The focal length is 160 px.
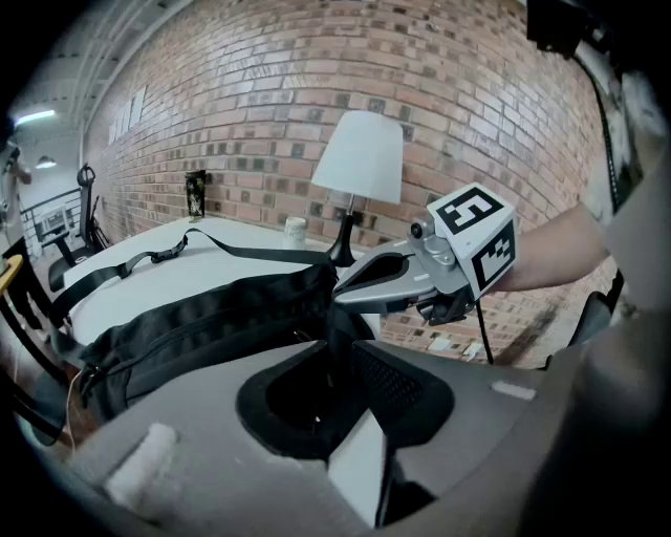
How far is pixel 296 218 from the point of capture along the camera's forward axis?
0.43 m

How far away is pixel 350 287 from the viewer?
0.17 metres

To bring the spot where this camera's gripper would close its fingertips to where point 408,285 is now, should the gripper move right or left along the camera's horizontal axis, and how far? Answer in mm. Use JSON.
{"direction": "right", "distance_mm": 59}

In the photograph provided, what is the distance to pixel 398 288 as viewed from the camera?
0.467 ft

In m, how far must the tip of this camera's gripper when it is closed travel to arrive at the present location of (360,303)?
0.05

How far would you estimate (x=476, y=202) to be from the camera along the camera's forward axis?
11.0cm

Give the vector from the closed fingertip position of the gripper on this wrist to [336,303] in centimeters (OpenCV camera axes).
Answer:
(-0.9, -1.3, 5.6)

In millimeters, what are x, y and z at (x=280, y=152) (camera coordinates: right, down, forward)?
(-185, -373, 441)

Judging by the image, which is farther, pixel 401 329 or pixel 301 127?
pixel 401 329

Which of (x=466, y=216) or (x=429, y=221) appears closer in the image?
(x=466, y=216)

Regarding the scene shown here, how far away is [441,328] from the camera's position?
0.65m

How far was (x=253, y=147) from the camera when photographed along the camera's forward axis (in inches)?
17.36

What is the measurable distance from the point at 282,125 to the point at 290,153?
4.14 inches

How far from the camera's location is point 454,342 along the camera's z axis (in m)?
0.67

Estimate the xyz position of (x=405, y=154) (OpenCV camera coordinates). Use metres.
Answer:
(0.201, -0.327, 0.389)

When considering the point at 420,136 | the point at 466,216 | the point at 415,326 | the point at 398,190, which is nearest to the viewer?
the point at 466,216

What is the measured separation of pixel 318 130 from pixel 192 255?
499 mm

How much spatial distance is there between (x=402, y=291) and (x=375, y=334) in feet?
0.45

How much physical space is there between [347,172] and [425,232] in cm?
20.2

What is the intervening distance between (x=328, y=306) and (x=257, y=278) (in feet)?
0.38

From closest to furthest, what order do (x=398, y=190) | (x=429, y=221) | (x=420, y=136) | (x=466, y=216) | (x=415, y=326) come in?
1. (x=466, y=216)
2. (x=429, y=221)
3. (x=398, y=190)
4. (x=420, y=136)
5. (x=415, y=326)

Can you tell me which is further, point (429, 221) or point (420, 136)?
point (420, 136)

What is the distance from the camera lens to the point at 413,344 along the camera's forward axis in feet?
2.35

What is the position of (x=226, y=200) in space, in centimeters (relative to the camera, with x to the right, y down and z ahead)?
(-44.8, -26.5, 54.6)

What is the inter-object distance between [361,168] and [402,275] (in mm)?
228

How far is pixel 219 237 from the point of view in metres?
0.42

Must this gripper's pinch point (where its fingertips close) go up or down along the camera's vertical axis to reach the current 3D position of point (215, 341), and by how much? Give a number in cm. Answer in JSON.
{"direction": "down", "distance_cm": 2.1}
